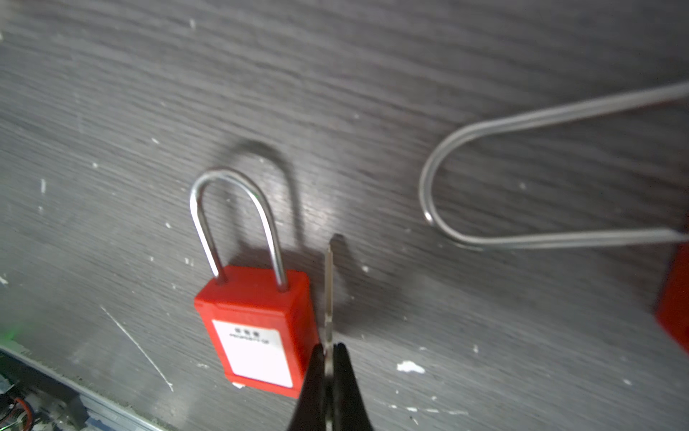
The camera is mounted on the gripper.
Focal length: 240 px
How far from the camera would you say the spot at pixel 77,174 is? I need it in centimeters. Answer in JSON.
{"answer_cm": 10.4}
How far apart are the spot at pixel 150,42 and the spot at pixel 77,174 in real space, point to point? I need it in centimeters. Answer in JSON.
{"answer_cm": 7.1}
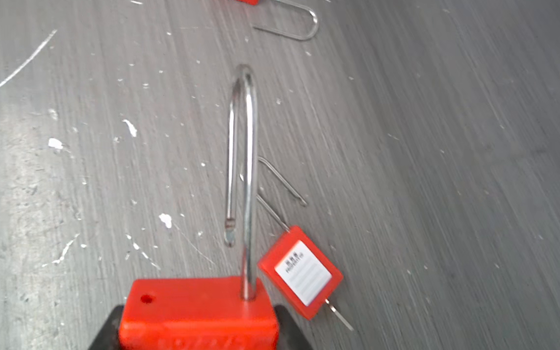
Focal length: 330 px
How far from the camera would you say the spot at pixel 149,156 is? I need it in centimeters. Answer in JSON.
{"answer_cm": 24.8}
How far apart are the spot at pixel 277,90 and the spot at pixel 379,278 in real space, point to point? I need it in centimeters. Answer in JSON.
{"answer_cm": 15.9}
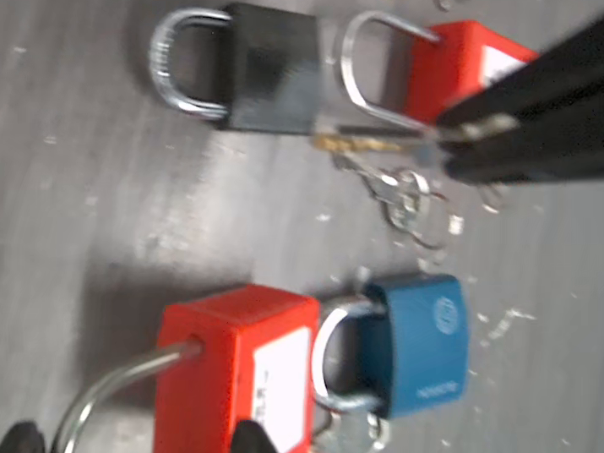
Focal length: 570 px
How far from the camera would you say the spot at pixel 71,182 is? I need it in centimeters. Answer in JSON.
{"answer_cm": 12.8}
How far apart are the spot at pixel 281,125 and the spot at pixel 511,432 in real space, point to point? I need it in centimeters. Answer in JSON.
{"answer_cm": 16.3}
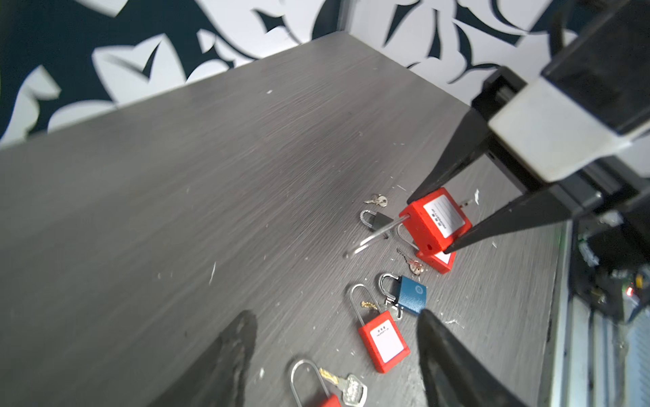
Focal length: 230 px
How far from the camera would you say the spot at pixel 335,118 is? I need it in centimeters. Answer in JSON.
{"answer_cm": 48.0}
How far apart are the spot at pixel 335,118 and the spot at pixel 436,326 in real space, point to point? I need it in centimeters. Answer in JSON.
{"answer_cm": 44.6}
